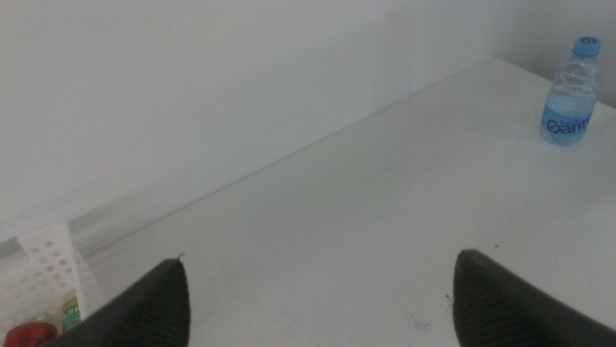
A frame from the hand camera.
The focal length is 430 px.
Please tell me the depth of the red can as seen from the camera. No need to be exact. -> 52 centimeters
how long is the bottle seen at 574,91
No need to be exact. -> 16 centimeters
